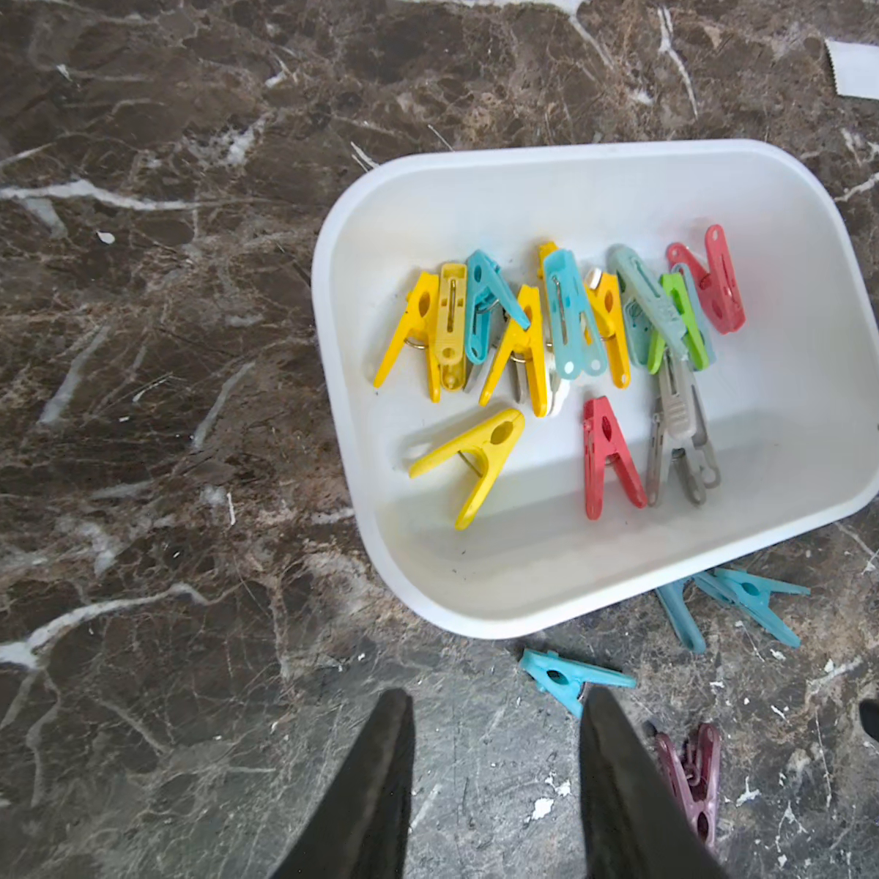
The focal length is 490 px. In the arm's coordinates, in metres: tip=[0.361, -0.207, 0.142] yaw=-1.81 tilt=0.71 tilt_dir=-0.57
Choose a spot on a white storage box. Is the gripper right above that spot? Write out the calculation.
White storage box: pixel (560, 153)
Where the gripper would land: (414, 621)
Error right in the image ~ 0.043 m
Error up in the image ~ 0.172 m
Image right, in the arm's axes = (cos(yaw), sin(yaw)) = (cos(-1.81), sin(-1.81)) = (-0.237, -0.972)
Image up, in the arm's axes = (-sin(yaw), cos(yaw)) = (0.972, -0.237)
Move = error right * image right + error up * image up = 0.043 * (-0.237, -0.972) + 0.172 * (0.972, -0.237) = (0.157, -0.083) m
New position = tip + move = (0.361, -0.207) + (0.157, -0.083) = (0.518, -0.290) m
Length of the move = sqrt(0.157**2 + (-0.083)**2) = 0.178 m
Lined up (within 0.02 m)? 0.178 >= 0.02, so no
